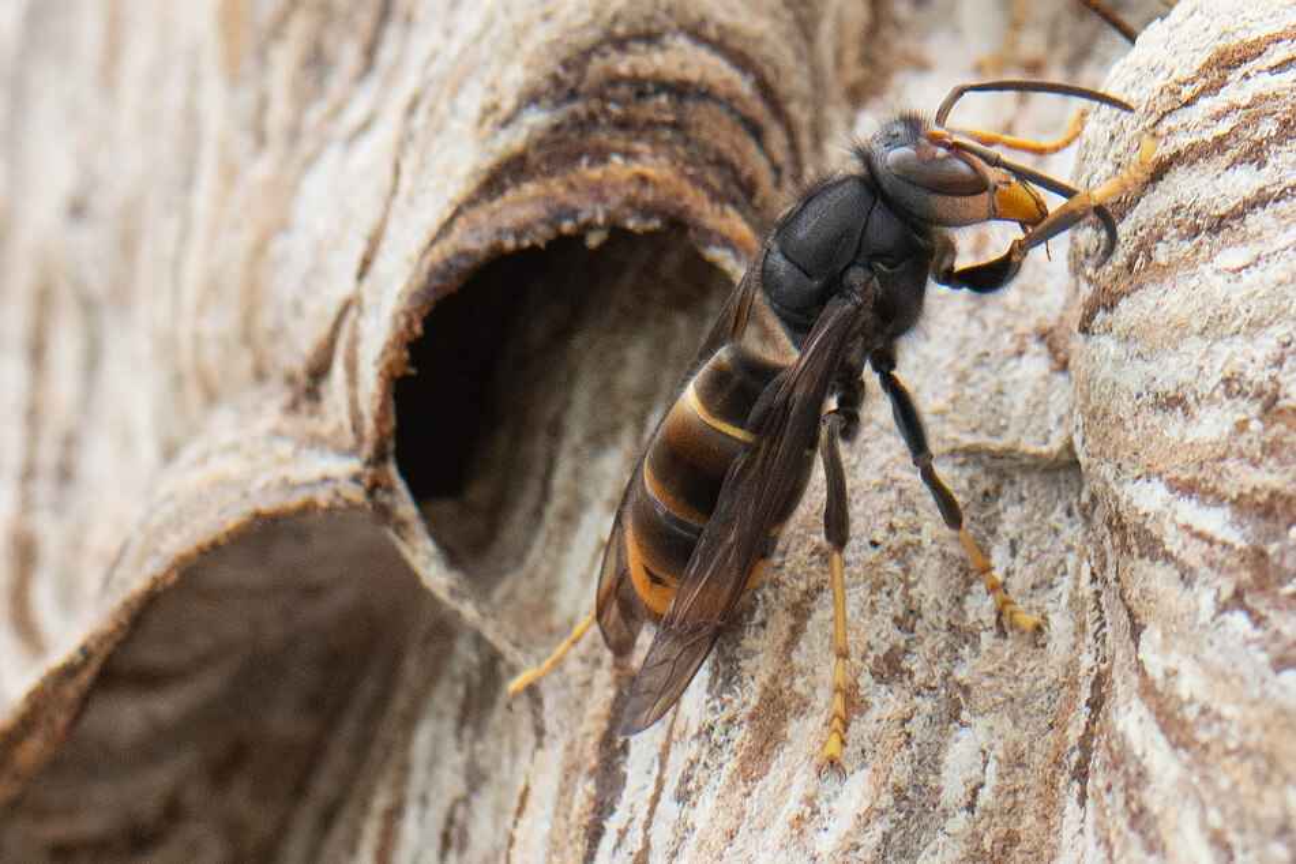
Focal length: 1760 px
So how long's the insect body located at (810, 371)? around 2.9 cm
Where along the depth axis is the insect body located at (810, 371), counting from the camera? Looks like 6.6 cm.
